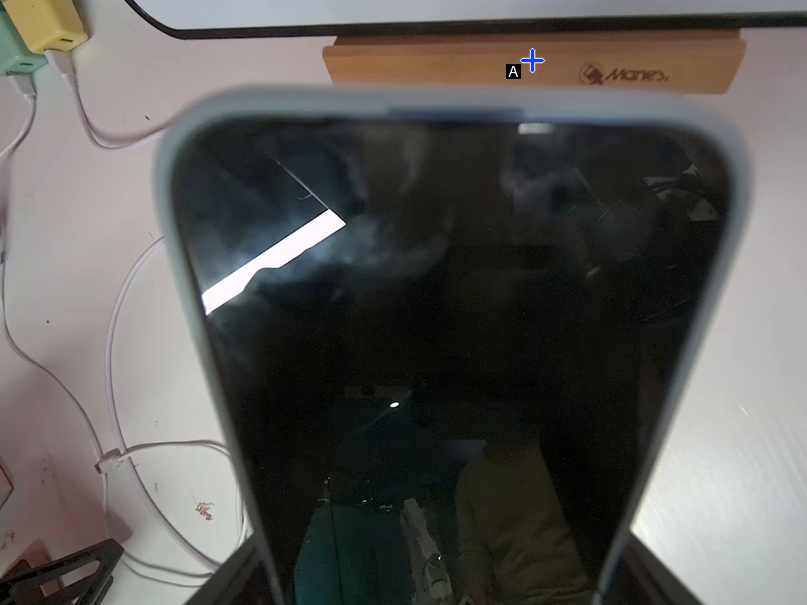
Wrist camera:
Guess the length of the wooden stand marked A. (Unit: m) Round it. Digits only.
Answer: 0.19
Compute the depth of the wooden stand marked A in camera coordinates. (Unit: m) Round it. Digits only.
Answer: 0.18
